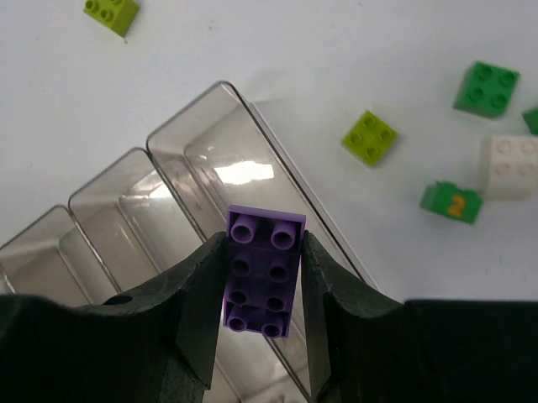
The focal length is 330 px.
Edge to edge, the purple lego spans 29 millimeters.
